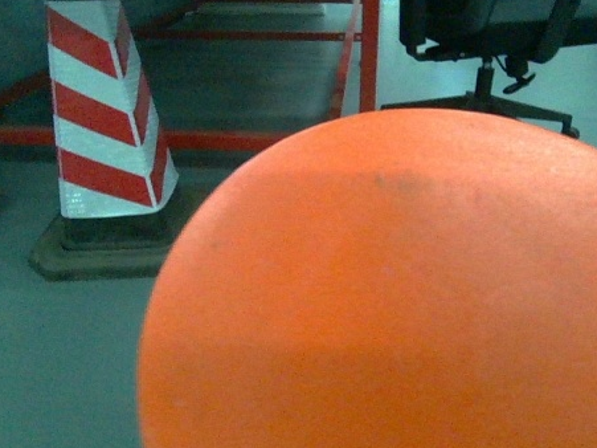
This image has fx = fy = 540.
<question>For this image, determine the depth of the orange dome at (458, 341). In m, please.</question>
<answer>approximately 0.063 m</answer>
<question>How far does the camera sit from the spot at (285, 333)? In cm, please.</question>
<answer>approximately 6.7 cm</answer>
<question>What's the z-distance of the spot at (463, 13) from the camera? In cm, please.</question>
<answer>approximately 128.0 cm</answer>
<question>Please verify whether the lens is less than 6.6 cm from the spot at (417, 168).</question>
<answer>nope</answer>
